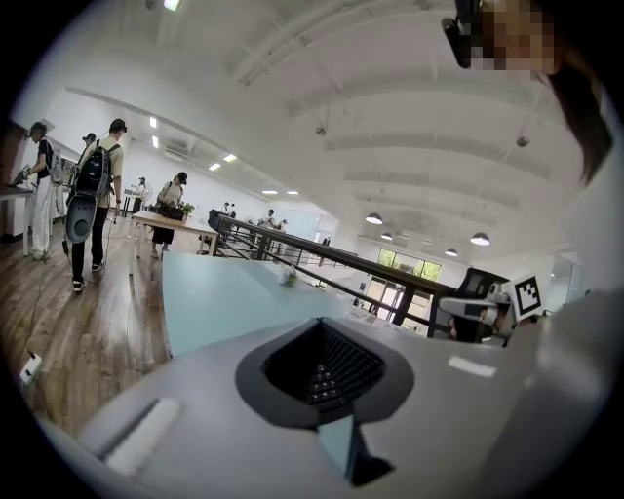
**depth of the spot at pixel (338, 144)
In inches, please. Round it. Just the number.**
130

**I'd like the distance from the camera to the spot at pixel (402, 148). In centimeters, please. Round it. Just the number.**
262

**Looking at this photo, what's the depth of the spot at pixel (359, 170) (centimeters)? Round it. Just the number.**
404

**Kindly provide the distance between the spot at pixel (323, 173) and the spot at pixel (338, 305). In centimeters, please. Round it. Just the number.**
427

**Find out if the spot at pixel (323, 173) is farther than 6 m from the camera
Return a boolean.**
False

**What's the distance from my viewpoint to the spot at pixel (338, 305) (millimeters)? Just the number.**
736

